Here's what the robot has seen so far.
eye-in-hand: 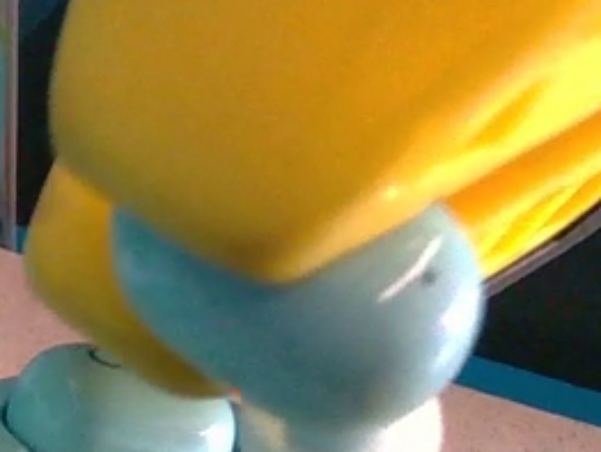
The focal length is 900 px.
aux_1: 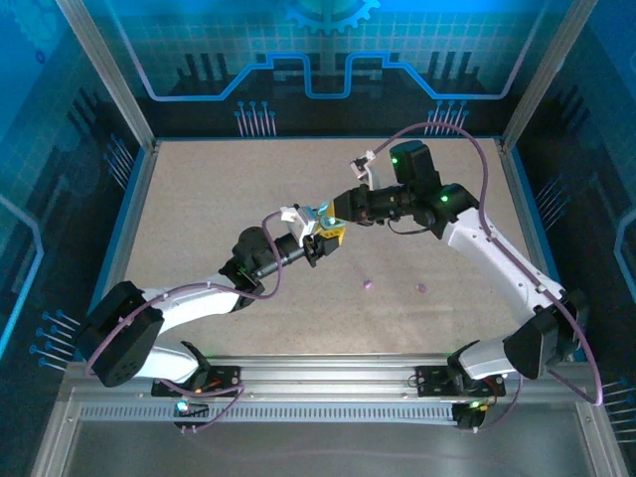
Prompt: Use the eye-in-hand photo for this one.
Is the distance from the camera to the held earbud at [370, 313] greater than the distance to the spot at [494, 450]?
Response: No.

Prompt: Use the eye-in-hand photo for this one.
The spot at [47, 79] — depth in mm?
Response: Looking through the camera, the spot at [47, 79] is about 783 millimeters away.

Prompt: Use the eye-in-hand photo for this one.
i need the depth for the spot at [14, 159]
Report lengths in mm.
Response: The distance from the camera to the spot at [14, 159] comes out to 819 millimeters.

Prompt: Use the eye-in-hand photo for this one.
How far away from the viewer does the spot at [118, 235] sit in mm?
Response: Measured from the camera, the spot at [118, 235] is 47 millimeters away.

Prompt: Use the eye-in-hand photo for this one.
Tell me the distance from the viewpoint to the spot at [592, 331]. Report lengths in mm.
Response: The range from the camera to the spot at [592, 331] is 683 millimeters.

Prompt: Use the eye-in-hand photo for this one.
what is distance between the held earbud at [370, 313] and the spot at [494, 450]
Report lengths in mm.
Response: A straight line from the held earbud at [370, 313] to the spot at [494, 450] would be 568 millimeters long.

